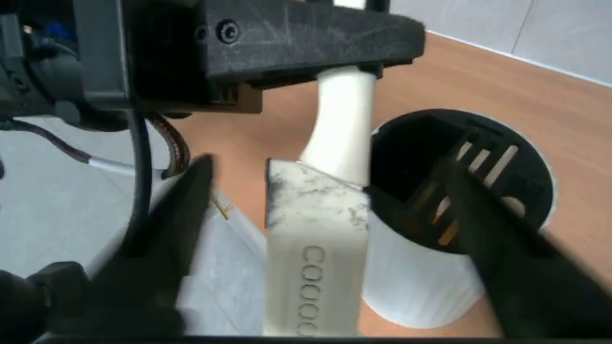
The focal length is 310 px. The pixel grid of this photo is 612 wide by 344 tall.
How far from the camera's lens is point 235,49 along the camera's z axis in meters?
0.115

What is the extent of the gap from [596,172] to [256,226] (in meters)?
0.516

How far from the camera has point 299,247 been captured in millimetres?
123

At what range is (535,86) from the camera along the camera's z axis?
0.591 meters

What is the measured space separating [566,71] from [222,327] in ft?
4.302

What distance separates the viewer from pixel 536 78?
1.981ft

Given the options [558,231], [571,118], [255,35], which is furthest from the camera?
[571,118]

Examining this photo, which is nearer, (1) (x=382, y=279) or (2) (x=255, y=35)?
(2) (x=255, y=35)

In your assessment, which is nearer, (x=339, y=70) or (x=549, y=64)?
(x=339, y=70)

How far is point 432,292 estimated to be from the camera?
268mm

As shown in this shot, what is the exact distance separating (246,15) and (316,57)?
2.9 cm

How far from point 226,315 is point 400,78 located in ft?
3.599

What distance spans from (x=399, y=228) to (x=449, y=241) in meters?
0.035

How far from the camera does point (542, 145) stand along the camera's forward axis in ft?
1.647

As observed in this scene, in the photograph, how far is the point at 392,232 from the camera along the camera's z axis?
0.779 feet

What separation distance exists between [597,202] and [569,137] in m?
0.125

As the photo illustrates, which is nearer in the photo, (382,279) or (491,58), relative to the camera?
(382,279)

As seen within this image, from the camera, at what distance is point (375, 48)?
0.115 metres

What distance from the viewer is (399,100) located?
2.069 feet

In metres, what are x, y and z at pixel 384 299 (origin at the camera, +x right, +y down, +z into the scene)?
(0.087, 0.138, 0.334)

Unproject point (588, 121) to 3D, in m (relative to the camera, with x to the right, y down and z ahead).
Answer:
(0.476, -0.081, 0.519)

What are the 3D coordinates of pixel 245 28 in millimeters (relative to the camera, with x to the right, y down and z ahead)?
(-21, -51, 113)

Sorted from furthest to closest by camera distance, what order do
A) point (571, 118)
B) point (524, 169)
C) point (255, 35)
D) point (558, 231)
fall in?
point (571, 118) → point (558, 231) → point (524, 169) → point (255, 35)
